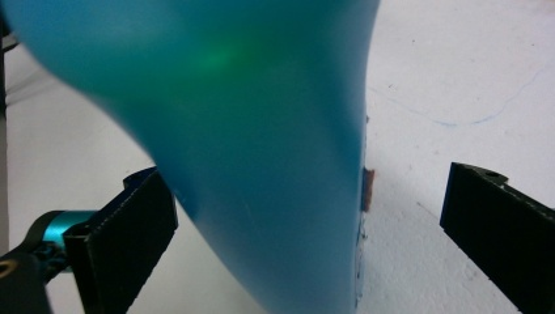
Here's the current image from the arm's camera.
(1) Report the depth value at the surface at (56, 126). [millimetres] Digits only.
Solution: 302
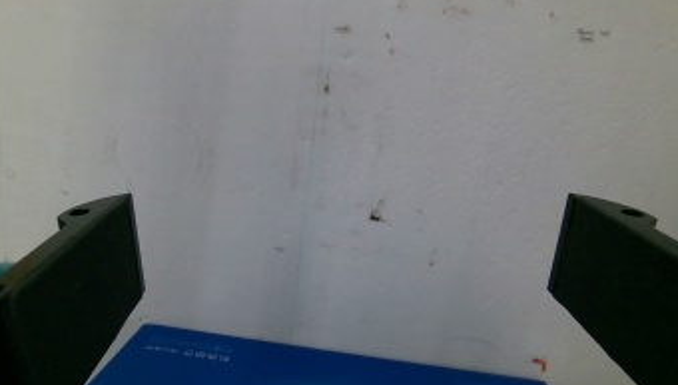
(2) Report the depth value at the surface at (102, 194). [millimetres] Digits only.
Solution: 240
